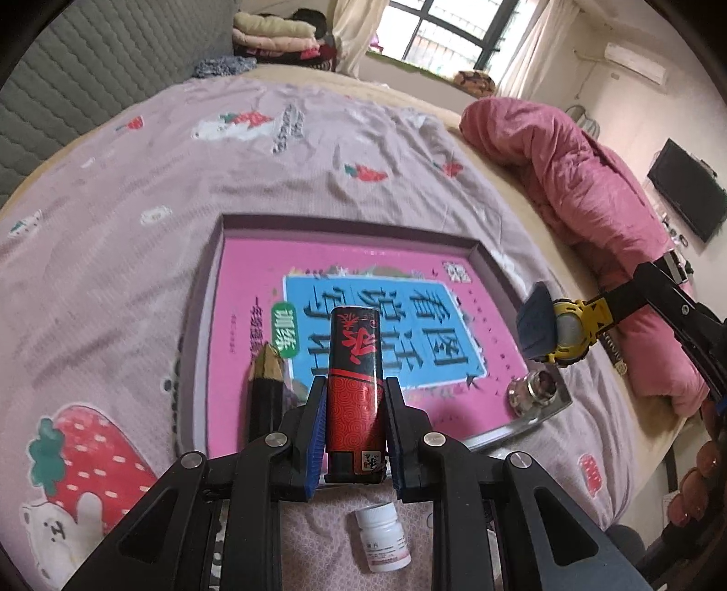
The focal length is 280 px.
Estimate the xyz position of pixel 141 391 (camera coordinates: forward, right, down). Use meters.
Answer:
(0.138, -0.149, 0.062)

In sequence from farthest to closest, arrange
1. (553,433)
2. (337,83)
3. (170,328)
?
(337,83), (553,433), (170,328)

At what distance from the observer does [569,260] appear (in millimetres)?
559

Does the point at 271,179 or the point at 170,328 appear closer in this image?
the point at 170,328

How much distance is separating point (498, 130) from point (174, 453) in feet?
3.414

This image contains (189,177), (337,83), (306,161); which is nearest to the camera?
(189,177)

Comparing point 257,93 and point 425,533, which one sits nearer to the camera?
point 425,533

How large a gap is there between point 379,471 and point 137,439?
152mm

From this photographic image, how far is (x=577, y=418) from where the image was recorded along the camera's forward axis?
234 millimetres

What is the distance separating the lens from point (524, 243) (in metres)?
0.420

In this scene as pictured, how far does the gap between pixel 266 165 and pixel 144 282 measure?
243 millimetres

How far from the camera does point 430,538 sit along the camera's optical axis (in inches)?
5.42

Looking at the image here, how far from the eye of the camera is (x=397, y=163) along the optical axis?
0.462m

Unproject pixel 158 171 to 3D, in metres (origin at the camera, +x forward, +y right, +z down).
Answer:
(0.278, -0.272, -0.172)

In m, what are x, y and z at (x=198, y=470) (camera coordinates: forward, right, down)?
(0.057, -0.045, 0.047)

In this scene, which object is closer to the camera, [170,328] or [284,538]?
[284,538]

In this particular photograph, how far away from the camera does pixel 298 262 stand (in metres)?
0.256

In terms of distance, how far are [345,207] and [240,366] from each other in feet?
0.787

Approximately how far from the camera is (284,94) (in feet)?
1.914

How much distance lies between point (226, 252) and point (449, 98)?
305.3 cm

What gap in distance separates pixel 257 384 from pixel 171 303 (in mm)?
107

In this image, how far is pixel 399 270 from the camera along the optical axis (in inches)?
11.48

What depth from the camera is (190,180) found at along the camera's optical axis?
287mm
